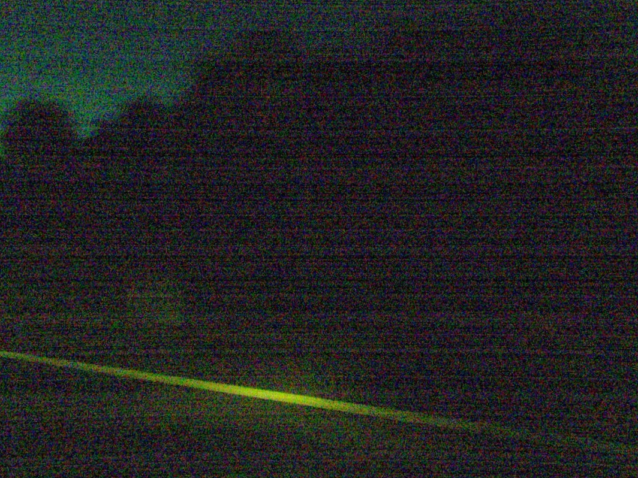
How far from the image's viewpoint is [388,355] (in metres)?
8.70

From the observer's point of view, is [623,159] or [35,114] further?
[35,114]

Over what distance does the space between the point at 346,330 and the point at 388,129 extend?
9.35 metres

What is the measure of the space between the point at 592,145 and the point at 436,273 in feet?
24.1

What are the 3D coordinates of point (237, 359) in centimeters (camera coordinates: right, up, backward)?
(-116, -167, -846)

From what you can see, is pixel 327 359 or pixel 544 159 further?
pixel 544 159

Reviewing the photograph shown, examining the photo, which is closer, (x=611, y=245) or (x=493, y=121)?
(x=611, y=245)

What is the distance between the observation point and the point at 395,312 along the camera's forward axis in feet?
41.4

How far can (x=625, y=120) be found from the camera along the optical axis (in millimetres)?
16731

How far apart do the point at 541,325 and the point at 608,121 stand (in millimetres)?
9749

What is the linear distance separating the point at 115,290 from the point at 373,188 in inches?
340

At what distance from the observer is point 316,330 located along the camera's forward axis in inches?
468

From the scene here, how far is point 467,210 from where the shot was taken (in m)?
17.6

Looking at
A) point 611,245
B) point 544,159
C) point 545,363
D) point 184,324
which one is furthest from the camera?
point 544,159

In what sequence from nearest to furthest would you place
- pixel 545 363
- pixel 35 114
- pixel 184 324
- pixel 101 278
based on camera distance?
pixel 545 363
pixel 184 324
pixel 101 278
pixel 35 114

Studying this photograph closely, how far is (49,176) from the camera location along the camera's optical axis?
31.5 metres

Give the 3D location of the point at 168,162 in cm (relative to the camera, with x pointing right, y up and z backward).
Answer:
(-663, 326, -2637)

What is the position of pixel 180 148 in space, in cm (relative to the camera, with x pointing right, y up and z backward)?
(-610, 385, -2644)

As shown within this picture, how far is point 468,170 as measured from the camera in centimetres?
1919

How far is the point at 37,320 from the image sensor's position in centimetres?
1387

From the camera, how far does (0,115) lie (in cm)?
3230

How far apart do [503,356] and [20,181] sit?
29.6m

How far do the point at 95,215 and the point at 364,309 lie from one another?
18862 mm
